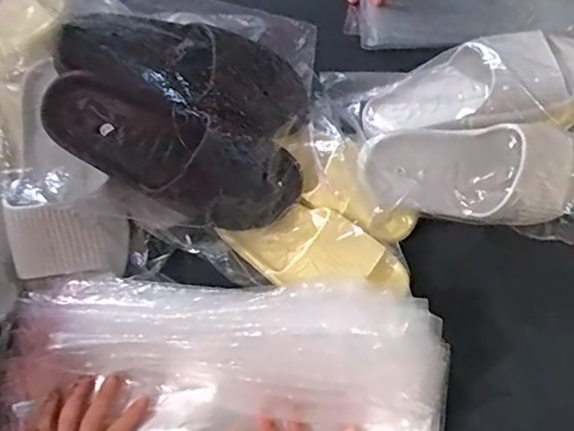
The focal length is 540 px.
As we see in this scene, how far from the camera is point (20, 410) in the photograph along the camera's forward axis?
572 millimetres

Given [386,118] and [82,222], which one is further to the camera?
[386,118]

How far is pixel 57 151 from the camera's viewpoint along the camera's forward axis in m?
0.568

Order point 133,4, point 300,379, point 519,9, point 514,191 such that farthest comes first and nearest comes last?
point 519,9, point 133,4, point 514,191, point 300,379

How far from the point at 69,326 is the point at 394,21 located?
0.540m

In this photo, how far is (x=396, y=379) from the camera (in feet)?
1.519

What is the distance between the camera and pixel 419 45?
71.1 cm

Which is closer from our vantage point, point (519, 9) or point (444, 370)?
point (444, 370)

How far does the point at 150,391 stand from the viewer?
561 millimetres

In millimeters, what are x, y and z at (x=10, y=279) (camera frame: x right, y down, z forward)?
(-306, 71, 618)

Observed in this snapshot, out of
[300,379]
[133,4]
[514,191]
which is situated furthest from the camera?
[133,4]

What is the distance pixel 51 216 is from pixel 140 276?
109 mm

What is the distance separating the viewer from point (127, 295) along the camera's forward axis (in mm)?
560

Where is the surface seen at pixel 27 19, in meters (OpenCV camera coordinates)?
(-0.278, -0.211, 0.597)

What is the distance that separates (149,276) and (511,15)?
0.573 meters

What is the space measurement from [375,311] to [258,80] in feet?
0.939

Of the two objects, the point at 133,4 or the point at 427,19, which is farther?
the point at 427,19

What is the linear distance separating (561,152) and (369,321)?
279 millimetres

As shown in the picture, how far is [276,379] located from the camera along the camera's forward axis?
1.560 feet

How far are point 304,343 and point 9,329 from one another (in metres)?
0.319

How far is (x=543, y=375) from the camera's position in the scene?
559 mm

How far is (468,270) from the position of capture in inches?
23.61

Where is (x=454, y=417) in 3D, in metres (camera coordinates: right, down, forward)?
(0.179, 0.217, 0.569)
